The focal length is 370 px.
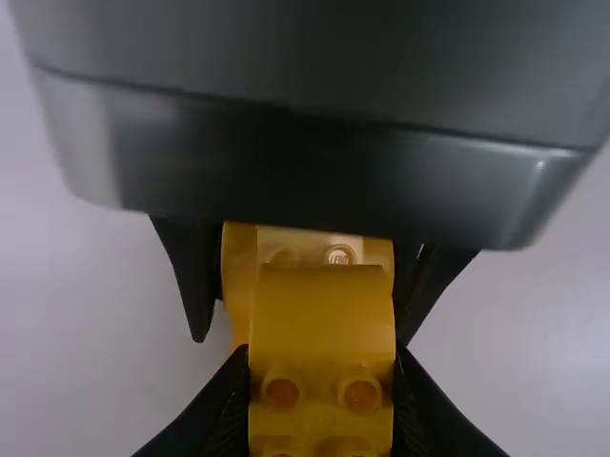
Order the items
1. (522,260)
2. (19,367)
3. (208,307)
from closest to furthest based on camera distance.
1. (208,307)
2. (19,367)
3. (522,260)

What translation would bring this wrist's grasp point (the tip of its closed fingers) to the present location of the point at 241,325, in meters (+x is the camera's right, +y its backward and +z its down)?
(-0.023, -0.023, -0.005)

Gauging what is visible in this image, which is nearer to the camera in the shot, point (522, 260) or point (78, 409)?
point (78, 409)

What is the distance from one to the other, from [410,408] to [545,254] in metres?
0.128

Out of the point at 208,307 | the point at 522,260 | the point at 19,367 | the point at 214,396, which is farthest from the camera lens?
the point at 522,260

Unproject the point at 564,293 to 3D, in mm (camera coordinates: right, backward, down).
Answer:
(109, -159, 27)

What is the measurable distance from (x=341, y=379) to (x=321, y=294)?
0.019 meters

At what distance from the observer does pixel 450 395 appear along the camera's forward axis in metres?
0.150

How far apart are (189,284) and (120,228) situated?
5.8 centimetres

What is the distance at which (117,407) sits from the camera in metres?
0.137

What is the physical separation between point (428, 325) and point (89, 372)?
133 millimetres

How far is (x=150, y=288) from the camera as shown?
14.3cm

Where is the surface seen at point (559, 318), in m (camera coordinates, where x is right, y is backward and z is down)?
(0.105, -0.158, 0.037)

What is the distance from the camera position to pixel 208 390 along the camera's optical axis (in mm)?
68

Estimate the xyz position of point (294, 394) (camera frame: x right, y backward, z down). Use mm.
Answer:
(-4, -77, 34)

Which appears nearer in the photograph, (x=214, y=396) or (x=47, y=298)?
(x=214, y=396)

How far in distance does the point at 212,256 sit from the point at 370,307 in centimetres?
5.2

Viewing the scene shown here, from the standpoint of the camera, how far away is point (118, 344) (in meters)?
0.140

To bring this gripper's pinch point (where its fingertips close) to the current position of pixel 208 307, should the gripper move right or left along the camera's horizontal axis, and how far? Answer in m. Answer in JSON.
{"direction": "left", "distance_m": 0.033}

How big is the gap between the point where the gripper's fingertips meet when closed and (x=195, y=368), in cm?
6.8

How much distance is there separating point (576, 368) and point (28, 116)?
0.247 meters

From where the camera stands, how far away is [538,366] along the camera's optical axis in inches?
6.09

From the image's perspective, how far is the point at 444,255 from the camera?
10.2 centimetres

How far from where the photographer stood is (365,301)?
86 mm

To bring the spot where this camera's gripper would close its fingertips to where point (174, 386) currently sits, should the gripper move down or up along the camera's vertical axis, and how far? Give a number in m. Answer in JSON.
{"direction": "down", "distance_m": 0.024}

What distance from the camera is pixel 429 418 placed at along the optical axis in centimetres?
6.0

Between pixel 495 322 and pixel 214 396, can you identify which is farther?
pixel 495 322
